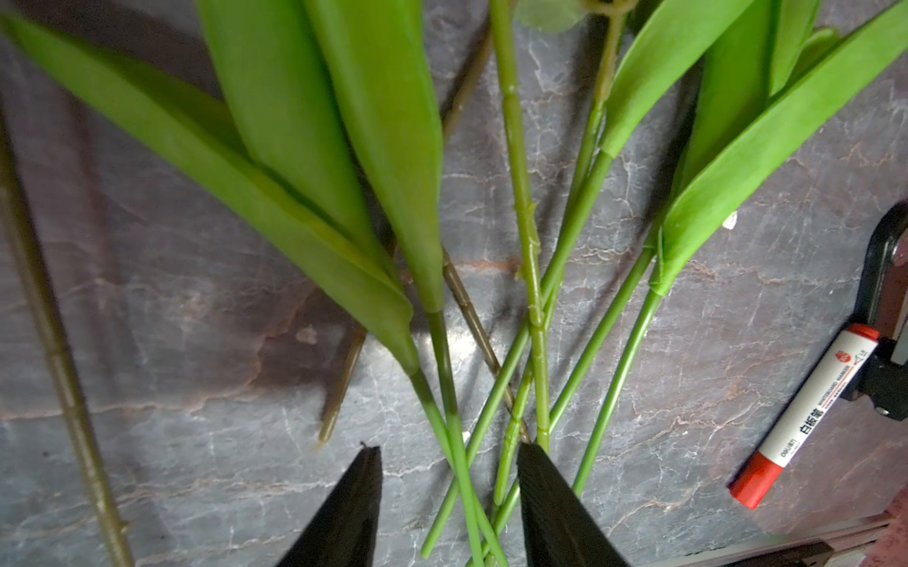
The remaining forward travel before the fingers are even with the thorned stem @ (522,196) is 0.029 meters.
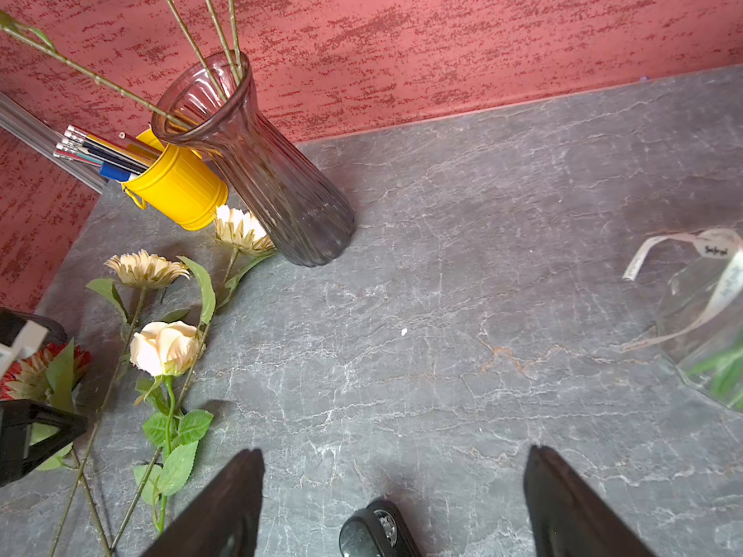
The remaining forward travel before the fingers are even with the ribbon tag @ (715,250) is 0.136 meters.
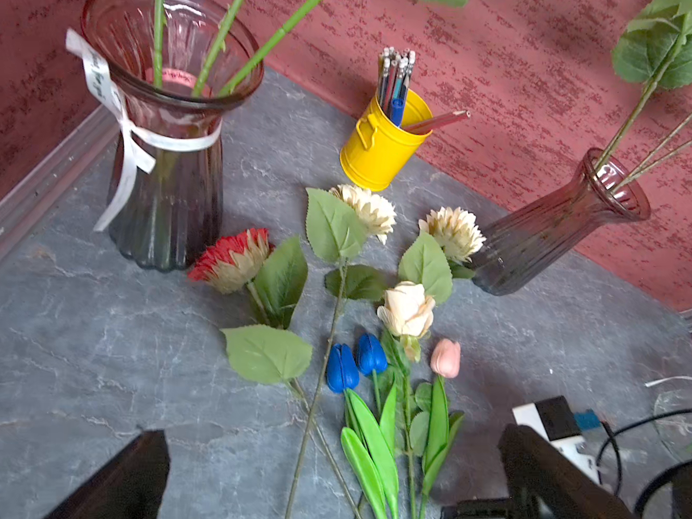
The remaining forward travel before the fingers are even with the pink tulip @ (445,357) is 0.259 meters.
